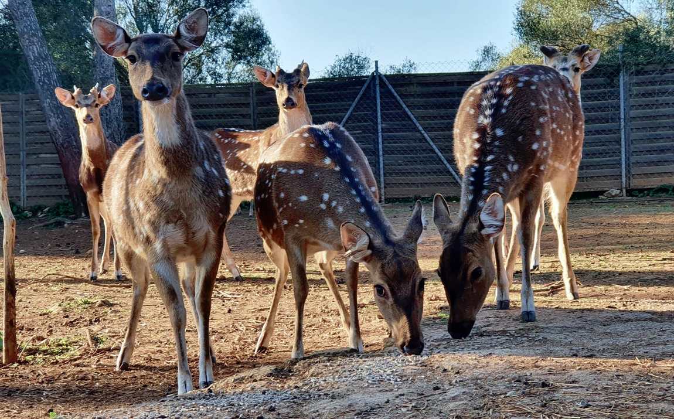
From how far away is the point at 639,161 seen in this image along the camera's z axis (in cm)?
1444

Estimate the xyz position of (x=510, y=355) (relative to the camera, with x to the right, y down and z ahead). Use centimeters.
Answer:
(109, 92, 448)

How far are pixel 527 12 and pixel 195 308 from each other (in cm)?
2023

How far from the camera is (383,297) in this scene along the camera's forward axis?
183 inches

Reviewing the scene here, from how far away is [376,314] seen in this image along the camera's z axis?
658cm

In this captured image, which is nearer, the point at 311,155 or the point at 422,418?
the point at 422,418

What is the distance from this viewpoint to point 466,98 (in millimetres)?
6719

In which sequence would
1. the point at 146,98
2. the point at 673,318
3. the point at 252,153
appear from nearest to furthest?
the point at 146,98, the point at 673,318, the point at 252,153

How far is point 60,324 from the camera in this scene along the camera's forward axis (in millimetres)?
6668

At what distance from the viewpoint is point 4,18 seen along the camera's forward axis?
874 inches

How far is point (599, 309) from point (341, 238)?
2.54 metres

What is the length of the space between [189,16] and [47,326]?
11.0 ft

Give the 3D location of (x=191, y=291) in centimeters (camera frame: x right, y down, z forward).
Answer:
(-112, 63, 550)

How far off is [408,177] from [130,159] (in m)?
10.00

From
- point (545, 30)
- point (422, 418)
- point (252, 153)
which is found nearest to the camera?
point (422, 418)

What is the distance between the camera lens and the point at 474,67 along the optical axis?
2297 cm

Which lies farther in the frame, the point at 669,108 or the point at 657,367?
the point at 669,108

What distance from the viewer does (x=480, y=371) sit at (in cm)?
415

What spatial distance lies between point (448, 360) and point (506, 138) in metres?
2.15

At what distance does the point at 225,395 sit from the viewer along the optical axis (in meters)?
4.15

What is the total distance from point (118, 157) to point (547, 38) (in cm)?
1807

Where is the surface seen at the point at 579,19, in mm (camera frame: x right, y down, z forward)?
(7276, -5719, 21453)

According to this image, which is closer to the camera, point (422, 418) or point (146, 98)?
point (422, 418)
